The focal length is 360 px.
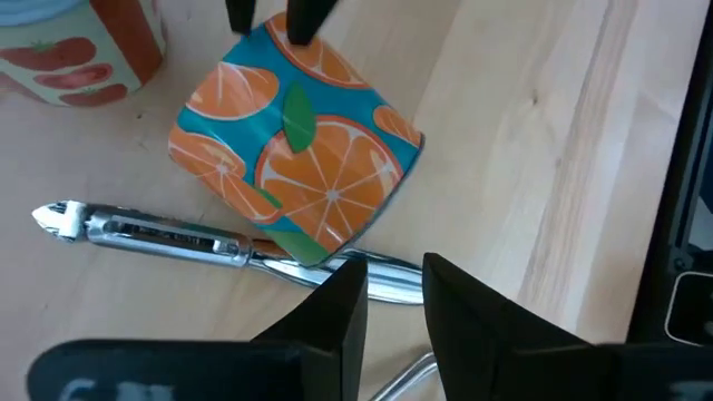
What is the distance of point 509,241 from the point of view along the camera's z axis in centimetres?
19.5

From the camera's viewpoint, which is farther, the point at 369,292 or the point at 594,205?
the point at 594,205

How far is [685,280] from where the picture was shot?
21.6 cm

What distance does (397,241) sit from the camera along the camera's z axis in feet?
0.564

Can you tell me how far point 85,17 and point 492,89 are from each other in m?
0.179

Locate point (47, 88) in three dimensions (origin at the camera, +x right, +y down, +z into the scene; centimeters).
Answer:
(-10.0, -3.7, 11.4)

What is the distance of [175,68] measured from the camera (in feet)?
0.469

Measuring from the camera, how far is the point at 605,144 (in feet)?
0.745

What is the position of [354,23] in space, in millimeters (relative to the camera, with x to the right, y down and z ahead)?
(-3, -86, 171)

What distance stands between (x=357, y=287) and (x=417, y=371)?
110mm

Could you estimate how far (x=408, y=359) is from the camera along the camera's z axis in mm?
171

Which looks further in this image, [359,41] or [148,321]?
[359,41]

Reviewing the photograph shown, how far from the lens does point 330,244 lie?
111 mm

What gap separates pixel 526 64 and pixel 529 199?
79 millimetres

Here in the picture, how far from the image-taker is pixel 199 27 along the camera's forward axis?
0.482 ft

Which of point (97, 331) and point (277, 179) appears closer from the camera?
point (277, 179)

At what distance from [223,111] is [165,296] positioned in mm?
80
